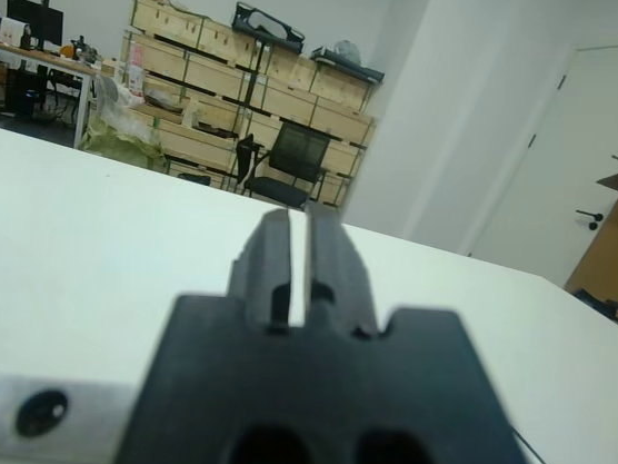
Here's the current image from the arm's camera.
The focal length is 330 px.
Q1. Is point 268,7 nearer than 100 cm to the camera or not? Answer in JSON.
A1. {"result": false}

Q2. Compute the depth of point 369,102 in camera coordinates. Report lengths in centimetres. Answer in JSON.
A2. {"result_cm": 348.3}

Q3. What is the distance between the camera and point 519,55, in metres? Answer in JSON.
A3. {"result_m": 2.982}

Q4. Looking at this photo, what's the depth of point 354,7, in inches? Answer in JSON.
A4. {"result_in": 134.3}

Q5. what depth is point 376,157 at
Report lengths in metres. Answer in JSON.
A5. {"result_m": 3.250}

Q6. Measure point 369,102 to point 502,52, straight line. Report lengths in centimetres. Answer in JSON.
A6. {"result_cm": 122.0}

